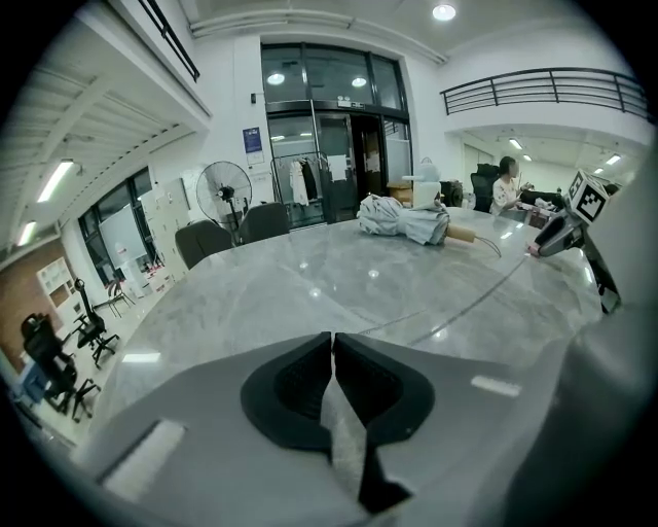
Input: Straight-line distance, the surface at (360, 214) to the surface at (307, 174)? A rough figure will do.
Output: Roughly 2529 mm.
Input: depth from camera for the surface at (307, 174)
A rough figure will do.
Output: Roughly 2469 mm.
Input: Which is nearer in depth, the surface at (333, 171) or the surface at (360, 214)?
Output: The surface at (360, 214).
Input: the depth at the surface at (405, 146)? A rough figure will do.
Output: Roughly 3264 mm.
Input: What depth would a depth sensor at the camera report for the surface at (417, 259)? A rough figure will do.
Output: Roughly 257 mm.
Input: Looking at this photo, what's the depth of the surface at (332, 319)? A rough figure will do.
Output: Roughly 168 mm.
